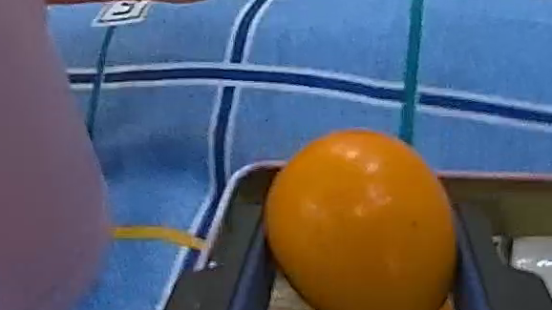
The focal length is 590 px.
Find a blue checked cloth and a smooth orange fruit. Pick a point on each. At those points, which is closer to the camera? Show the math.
Blue checked cloth: at (506, 80), depth ≈ 24.3 cm
Smooth orange fruit: at (357, 214), depth ≈ 9.9 cm
Depths: 9.9 < 24.3
Closer to the camera: smooth orange fruit
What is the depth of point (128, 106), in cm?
26.3
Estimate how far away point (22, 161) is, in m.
0.17
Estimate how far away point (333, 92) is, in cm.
24.3
